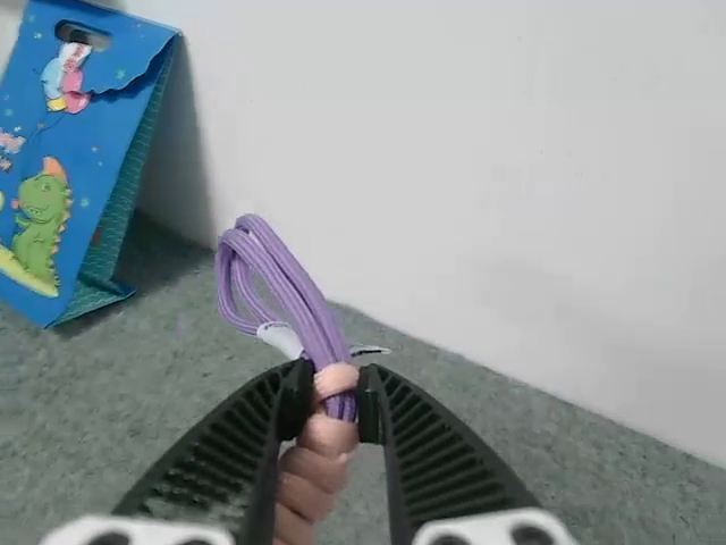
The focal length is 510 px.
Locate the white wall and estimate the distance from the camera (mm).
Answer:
[512, 169], 342 mm

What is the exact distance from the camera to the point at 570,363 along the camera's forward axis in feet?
1.28

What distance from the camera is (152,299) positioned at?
0.48 m

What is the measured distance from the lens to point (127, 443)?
36.3 cm

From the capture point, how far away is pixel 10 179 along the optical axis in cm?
49.3

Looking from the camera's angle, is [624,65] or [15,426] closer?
[624,65]

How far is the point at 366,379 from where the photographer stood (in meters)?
0.12

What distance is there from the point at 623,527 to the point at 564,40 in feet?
0.98

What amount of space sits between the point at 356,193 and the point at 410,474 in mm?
349

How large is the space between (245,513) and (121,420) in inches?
13.90

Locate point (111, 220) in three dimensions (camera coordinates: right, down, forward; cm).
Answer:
(-23.5, -4.7, 45.9)

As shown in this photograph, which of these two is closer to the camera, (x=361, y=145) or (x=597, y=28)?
(x=597, y=28)

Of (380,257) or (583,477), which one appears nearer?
(583,477)

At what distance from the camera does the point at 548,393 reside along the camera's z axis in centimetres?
40.3

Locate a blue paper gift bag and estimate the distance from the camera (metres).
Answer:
[81,158], 0.464 metres

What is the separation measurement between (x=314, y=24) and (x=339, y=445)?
33.8 cm

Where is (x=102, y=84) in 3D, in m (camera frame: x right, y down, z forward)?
(-0.242, -0.168, 0.456)

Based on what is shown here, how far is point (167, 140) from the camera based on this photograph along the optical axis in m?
0.52

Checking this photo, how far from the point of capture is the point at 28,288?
0.46 metres
